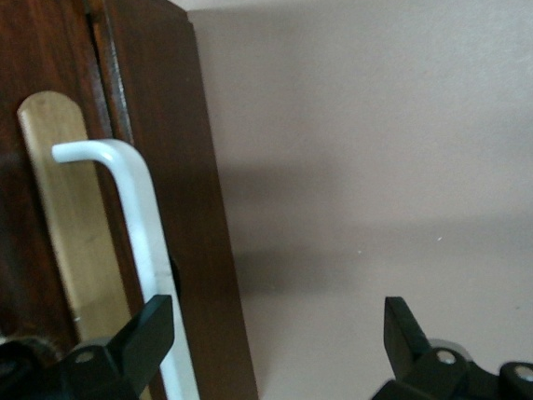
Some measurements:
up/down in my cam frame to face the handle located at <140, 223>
up
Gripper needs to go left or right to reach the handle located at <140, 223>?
left
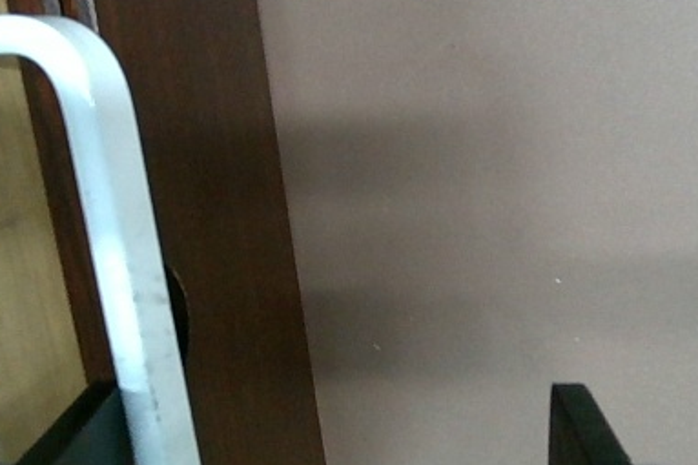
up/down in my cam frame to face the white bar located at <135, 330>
up
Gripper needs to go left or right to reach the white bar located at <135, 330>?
left
